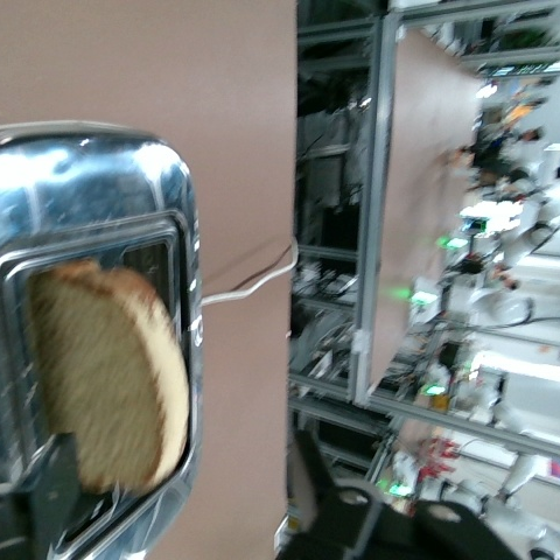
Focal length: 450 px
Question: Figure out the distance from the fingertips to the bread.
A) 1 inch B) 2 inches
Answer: B) 2 inches

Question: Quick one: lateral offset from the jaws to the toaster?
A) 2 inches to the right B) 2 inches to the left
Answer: B) 2 inches to the left

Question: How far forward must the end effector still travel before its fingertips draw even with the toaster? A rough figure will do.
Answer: 1 inch

